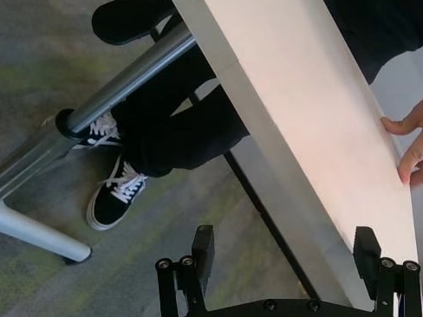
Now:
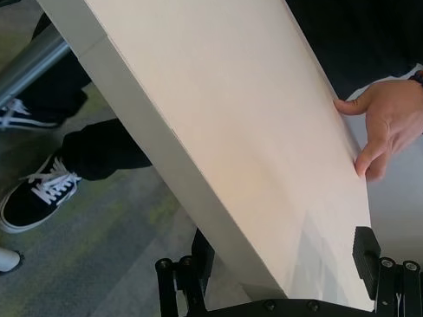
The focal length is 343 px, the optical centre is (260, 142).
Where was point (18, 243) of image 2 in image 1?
[88, 238]
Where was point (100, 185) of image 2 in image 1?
[157, 191]
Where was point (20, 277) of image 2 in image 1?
[89, 268]
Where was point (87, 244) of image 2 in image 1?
[143, 244]
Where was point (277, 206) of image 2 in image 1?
[342, 188]
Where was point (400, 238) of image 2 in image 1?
out of view
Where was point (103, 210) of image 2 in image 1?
[157, 215]
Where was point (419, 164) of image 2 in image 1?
out of view
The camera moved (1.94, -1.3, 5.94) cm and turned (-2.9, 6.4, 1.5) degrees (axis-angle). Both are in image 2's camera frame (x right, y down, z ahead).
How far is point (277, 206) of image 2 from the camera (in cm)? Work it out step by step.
In image 1: (342, 188)
Lens distortion: small
With the camera's turn undone = (342, 188) rotated by (2.9, -6.4, -1.5) degrees = (303, 168)
Parallax in y = 168 − 206 = -38 px
Pixels from centre = 168 − 142 = 26 px
Depth = (focal length × move down − pixels from centre × move ahead) / parallax = (343 × (-1.3) − 26 × 5.94) / (-38) = (-445.9 − 154.44) / (-38) = -600.34 / (-38) = 15.8 cm
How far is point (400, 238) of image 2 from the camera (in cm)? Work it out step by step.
In image 1: out of view, so can't triangulate
Estimated depth ≈ 143.5 cm
